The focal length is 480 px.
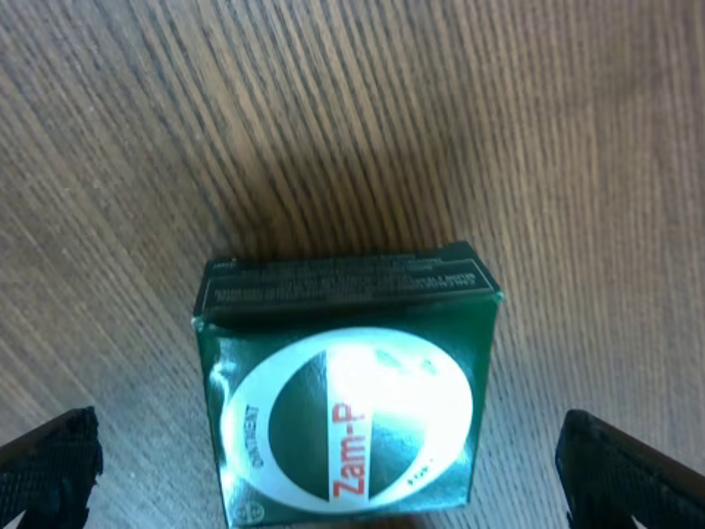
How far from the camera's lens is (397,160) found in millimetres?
111

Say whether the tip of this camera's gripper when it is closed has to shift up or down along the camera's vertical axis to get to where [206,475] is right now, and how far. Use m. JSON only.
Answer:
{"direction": "down", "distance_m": 0.029}

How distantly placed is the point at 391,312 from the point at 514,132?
0.053m

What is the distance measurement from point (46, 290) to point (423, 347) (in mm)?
89

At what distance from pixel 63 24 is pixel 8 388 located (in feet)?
0.298

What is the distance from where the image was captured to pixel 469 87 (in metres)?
0.107

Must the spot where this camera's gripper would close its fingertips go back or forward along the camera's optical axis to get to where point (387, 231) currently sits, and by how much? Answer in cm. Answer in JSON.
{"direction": "forward", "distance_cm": 2.2}

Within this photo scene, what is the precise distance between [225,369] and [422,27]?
8.2 cm

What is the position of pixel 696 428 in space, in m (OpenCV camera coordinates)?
(0.114, 0.055, 0.162)

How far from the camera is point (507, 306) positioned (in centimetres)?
13.2

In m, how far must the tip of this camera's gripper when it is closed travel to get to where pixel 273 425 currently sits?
0.015

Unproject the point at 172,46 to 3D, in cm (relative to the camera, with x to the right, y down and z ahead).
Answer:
(-3.6, -4.4, 9.4)

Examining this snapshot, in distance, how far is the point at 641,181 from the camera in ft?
0.400

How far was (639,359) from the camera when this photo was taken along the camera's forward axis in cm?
14.6

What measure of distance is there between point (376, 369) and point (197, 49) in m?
0.075

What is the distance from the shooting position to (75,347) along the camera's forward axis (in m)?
0.117

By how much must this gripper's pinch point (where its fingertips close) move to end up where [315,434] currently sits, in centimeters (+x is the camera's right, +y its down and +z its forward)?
(-0.3, 0.4, 1.1)

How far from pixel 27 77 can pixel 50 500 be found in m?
0.080

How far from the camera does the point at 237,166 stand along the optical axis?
0.105 m

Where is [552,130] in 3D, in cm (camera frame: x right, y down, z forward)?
(4.7, -3.1, 11.3)

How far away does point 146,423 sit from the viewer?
13.0 cm

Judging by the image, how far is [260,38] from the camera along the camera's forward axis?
3.79 inches
